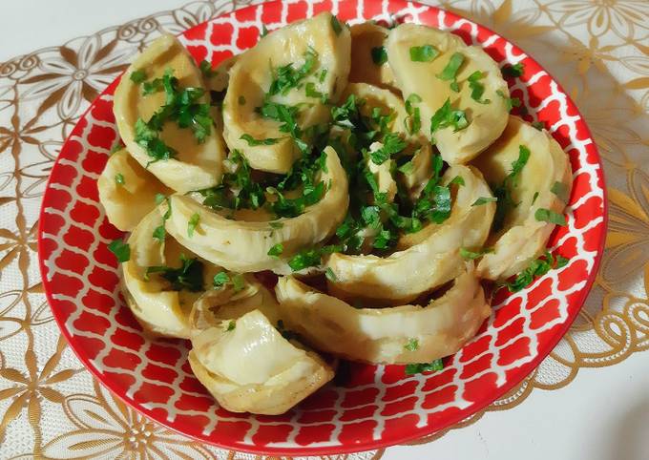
**Question:** how long is the cooked artichoke half near (x=386, y=324)
Give it in mm. A rough figure will do.
**Answer:** 85 millimeters

**Question:** Compute the depth of the cooked artichoke half near (x=386, y=324) in camera coordinates. Give it in mm. A rough figure will do.
**Answer:** 372 millimeters

